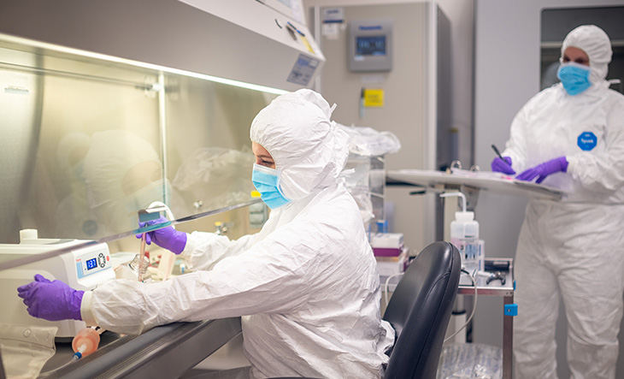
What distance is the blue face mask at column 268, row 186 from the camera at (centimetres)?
201 cm
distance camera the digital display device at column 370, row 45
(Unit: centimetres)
349 cm
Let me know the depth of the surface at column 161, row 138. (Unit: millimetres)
2228 mm
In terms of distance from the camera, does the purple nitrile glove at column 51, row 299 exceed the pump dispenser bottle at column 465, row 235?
No
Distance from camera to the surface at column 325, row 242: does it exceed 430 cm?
No
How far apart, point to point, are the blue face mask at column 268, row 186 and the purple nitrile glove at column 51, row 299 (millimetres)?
587 mm
